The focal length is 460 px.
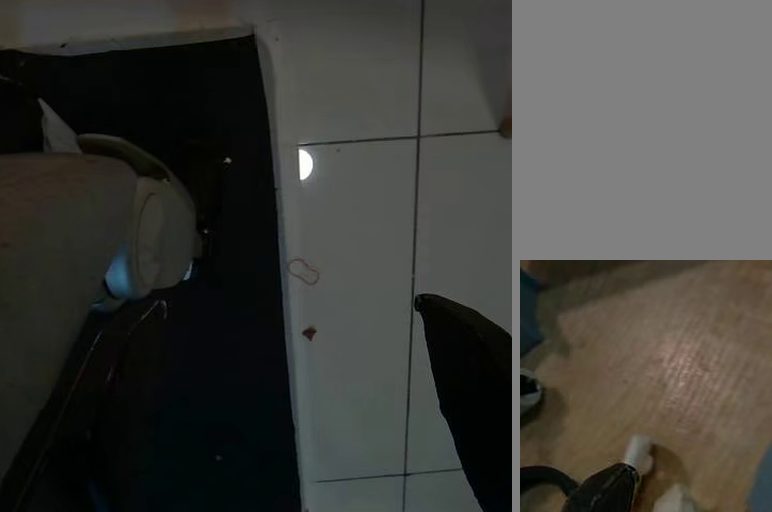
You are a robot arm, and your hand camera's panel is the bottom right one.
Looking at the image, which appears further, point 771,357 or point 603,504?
point 771,357

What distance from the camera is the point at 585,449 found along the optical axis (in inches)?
6.56

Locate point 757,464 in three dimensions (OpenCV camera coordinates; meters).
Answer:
(0.032, 0.023, 0.128)

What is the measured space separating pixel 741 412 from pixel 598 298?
84 mm

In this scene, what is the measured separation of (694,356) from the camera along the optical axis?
155 mm

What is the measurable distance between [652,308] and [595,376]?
0.033m

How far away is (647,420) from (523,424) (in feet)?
0.187

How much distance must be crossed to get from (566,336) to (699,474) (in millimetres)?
87

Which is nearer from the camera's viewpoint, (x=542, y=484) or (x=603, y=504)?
(x=603, y=504)

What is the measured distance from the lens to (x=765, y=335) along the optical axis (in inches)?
5.64

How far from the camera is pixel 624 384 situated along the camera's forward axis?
167 millimetres

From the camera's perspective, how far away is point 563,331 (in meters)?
0.195

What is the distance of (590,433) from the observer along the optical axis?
16.8 cm

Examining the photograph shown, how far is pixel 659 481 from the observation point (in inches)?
5.73

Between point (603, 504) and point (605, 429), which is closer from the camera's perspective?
point (603, 504)

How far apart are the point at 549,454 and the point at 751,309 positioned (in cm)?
9.0

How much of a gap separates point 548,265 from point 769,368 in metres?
0.125

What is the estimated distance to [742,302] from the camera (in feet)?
0.499

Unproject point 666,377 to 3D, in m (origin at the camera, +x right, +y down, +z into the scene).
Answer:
(0.007, -0.003, 0.159)

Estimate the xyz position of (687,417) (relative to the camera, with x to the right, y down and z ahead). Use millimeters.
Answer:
(14, 11, 149)

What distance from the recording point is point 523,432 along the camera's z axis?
7.25 inches
